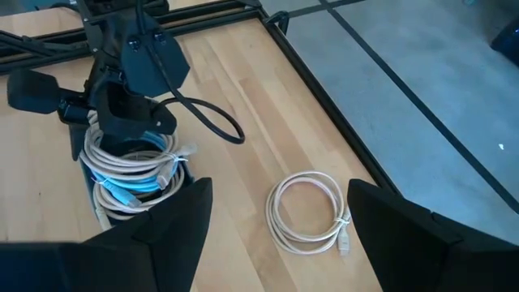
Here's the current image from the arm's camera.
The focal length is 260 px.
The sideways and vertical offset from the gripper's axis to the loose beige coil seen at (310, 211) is 87 mm to the right and 232 mm down.
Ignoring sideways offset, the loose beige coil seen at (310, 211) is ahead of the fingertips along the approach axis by 317 mm.
